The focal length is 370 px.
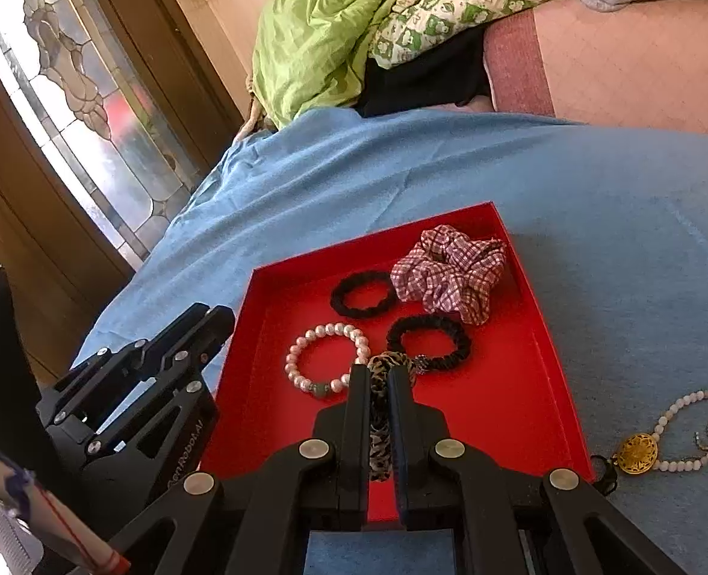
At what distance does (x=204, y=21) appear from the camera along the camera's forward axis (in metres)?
0.898

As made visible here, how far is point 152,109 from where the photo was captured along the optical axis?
87.9 cm

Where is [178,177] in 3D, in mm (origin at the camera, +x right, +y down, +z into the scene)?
(-535, -329, 996)

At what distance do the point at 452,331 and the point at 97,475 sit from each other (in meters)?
0.230

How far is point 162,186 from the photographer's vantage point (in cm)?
96.1

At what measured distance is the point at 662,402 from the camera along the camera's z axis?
157 millimetres

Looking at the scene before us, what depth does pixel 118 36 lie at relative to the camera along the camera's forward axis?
72.0 centimetres

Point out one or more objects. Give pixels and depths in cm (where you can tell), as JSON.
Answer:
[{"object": "checked scrunchie", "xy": [449, 271], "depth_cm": 26.4}, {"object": "leopard-print hair band", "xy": [380, 424]}, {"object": "red tray", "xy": [536, 346], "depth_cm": 22.4}, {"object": "pearl bracelet", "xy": [329, 358]}, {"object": "gold pendant", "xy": [637, 454], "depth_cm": 14.3}]

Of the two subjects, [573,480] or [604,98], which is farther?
[604,98]

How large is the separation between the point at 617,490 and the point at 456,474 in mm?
154

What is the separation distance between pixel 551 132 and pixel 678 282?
0.290 metres

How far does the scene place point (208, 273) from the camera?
17.81 inches

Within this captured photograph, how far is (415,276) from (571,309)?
0.121 metres

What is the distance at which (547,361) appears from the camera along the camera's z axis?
20.5cm

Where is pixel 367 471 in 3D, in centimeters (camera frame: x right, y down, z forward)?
(0.3, 4.2, 7.7)

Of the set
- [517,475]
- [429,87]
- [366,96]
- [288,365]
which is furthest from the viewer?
[366,96]

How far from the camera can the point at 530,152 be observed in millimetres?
391

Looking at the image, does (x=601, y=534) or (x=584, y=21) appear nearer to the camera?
(x=601, y=534)
